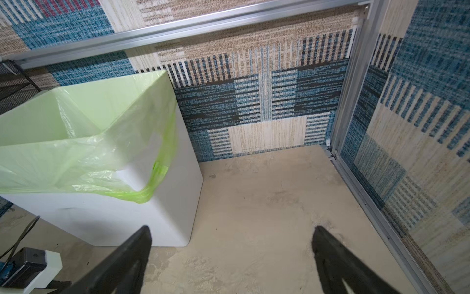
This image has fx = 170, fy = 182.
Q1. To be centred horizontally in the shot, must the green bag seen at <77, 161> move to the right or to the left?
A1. Right

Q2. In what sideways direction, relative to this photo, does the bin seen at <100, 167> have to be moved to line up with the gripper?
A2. Right

